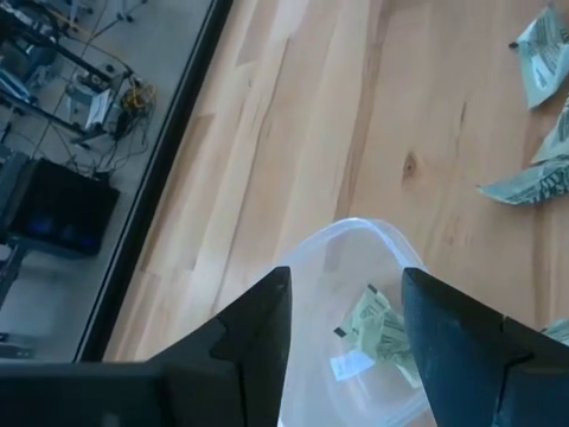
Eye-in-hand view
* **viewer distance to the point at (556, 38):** 18.7 cm
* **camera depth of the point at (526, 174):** 15.9 cm
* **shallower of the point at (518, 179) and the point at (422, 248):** the point at (518, 179)
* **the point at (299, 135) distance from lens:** 30.1 cm
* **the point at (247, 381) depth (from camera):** 6.1 cm
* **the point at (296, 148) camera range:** 29.7 cm
